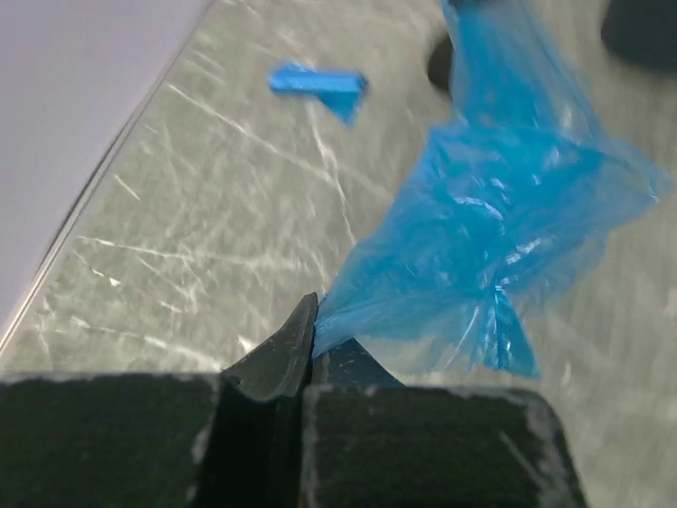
- What's the distance to the small roll @ (x=317, y=87) from the camera position (cm)? Answer in JSON.
- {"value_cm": 49.5}
- Could you tell me how far apart the spot at (x=630, y=292) and the small roll @ (x=317, y=87) really are (cm)? Answer in JSON.
- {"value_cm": 38.9}
- From where this photo was taken, how far away is the spot at (x=322, y=60) (cm)? Answer in JSON.
- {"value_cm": 52.9}
- What's the depth of the spot at (x=145, y=71) in this frame (cm)? Answer in JSON.
- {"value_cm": 58.8}
- How far is the spot at (x=145, y=71) located from the spot at (x=116, y=126) (cm)? Answer in JSON.
- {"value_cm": 9.0}
- From the camera's point of view, is the spot at (x=116, y=126) or the spot at (x=630, y=292) farther away? Answer in JSON.
- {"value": "spot at (x=116, y=126)"}
- How far does the camera sit from the spot at (x=655, y=372) (cm)? Answer in JSON.
- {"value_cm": 33.2}
